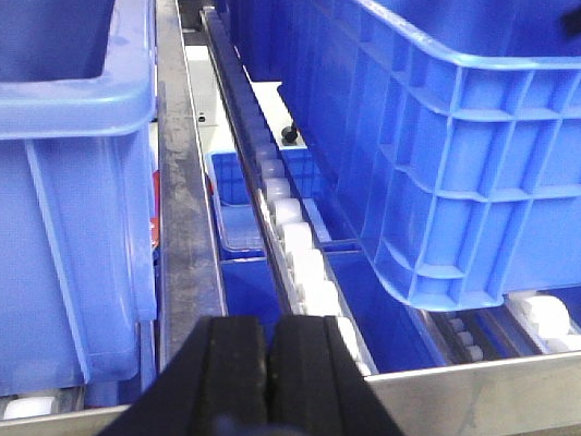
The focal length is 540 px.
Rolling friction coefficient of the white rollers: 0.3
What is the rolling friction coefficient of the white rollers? 0.3
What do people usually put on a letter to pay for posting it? A postage stamp
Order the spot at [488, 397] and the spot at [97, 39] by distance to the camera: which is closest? The spot at [488, 397].
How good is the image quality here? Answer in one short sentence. The picture is brightly lit but a bit soft and grainy.
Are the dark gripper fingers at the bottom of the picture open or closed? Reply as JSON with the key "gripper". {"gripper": "closed"}
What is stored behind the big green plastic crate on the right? The crate on the right is blue, not green.
